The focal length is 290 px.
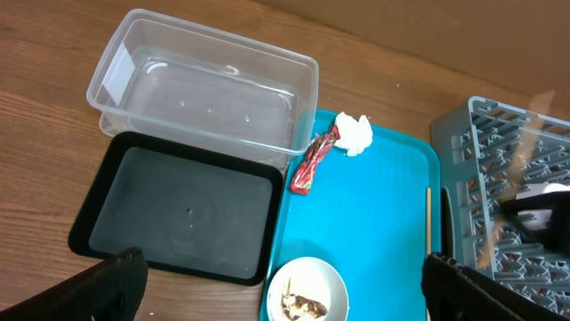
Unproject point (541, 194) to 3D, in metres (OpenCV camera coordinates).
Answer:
(0.291, 0.038, 0.326)

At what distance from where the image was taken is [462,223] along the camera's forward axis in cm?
50.7

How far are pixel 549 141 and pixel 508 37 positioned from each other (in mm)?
245

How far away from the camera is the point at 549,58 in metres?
0.643

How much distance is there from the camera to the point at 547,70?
674mm

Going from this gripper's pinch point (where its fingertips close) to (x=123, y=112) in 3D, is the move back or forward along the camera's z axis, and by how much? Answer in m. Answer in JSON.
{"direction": "forward", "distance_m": 0.290}

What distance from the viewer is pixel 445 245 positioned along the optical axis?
0.527m

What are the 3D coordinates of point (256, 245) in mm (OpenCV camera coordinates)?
(-47, 134, 461)

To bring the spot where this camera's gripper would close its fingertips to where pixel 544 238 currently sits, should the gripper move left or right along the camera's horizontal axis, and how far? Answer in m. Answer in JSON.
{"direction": "right", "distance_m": 0.279}

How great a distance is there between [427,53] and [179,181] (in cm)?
63.3

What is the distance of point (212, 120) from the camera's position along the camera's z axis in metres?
0.517

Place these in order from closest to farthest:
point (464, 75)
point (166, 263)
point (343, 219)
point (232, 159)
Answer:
point (166, 263), point (232, 159), point (343, 219), point (464, 75)

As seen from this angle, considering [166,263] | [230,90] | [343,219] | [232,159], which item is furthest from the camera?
[230,90]

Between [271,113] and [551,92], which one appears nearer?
[271,113]

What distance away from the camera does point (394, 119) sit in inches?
24.54

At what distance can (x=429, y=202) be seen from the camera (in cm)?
56.3

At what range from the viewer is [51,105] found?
46.3 cm

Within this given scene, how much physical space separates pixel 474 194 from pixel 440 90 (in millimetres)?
299

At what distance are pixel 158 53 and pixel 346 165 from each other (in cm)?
40.1

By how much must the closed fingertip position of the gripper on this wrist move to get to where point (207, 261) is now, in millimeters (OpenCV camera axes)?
(-116, 118, 341)

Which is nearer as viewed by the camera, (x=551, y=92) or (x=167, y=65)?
(x=167, y=65)

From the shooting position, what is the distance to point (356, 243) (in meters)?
0.502

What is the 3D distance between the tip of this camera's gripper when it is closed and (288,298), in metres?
0.368

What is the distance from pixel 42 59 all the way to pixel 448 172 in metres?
0.760

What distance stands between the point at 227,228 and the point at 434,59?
629mm

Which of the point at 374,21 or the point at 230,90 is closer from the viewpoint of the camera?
the point at 230,90

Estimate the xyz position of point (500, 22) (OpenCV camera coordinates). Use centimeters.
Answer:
(44.1, -28.4, 58.9)
